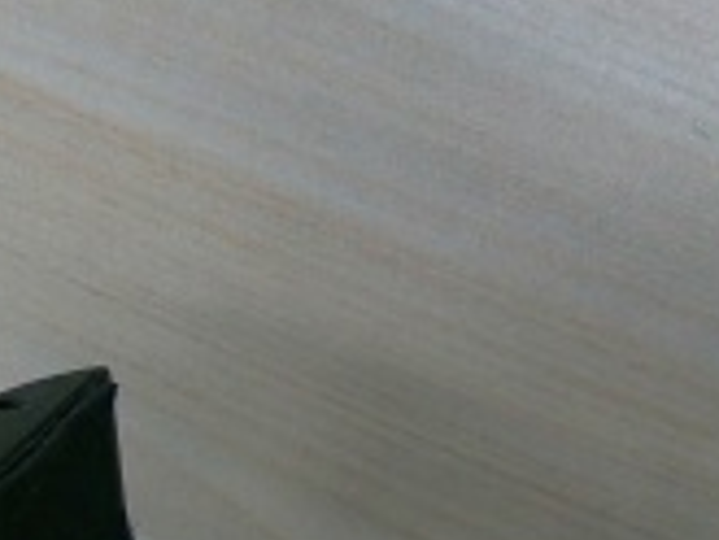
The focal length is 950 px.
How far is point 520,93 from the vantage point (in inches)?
5.14

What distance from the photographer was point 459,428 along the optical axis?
126 millimetres

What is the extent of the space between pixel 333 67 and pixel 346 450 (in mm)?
52

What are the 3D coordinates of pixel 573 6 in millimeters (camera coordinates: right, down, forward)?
(30, -36, 131)

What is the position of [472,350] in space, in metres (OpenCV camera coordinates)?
(0.016, 0.011, 0.127)

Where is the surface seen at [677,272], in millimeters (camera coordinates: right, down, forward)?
(44, 0, 127)

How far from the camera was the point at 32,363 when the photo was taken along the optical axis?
131 millimetres

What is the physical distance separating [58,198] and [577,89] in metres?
0.072

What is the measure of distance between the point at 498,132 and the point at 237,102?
0.036 meters

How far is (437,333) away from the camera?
0.128 m

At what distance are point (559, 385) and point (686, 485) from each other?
0.072 feet

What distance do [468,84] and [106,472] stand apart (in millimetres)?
71

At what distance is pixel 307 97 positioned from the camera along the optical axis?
0.132 meters

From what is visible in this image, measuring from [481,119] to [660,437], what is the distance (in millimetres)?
50

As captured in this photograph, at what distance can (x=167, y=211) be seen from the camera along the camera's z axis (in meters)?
0.132

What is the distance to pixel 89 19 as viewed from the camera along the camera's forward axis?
0.444 ft

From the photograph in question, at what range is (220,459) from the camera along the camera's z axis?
12.8 centimetres

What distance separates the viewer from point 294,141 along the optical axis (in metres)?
0.132
